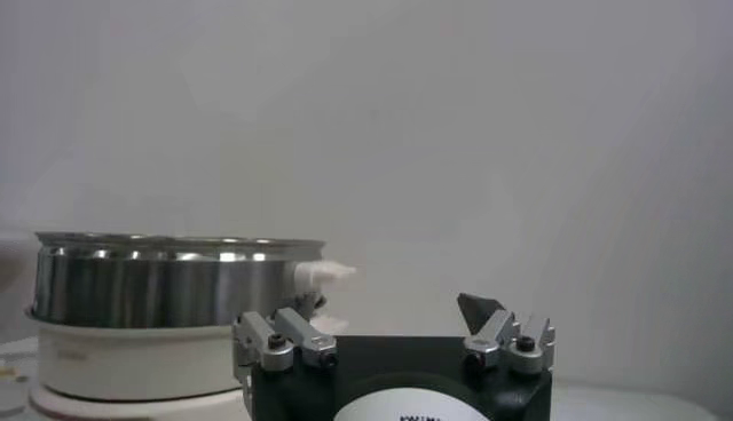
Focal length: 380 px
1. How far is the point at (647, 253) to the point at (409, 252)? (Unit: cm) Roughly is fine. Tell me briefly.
My estimate is 38 cm.
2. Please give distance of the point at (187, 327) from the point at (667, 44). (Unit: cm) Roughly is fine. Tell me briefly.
It comes to 78 cm.
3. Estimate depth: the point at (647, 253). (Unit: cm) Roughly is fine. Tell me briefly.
59 cm, roughly.
